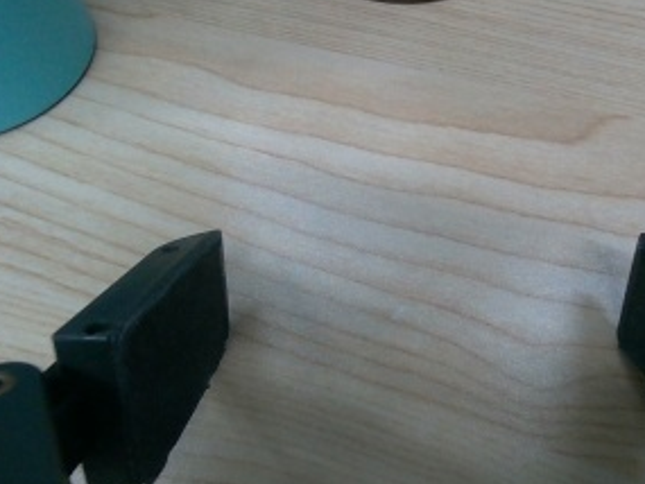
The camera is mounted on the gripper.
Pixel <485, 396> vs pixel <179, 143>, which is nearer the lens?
Pixel <485, 396>
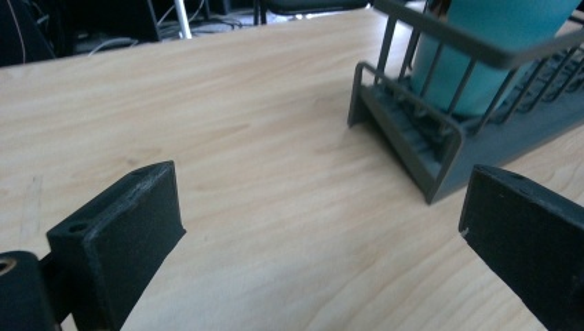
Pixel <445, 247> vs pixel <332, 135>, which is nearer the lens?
Pixel <445, 247>
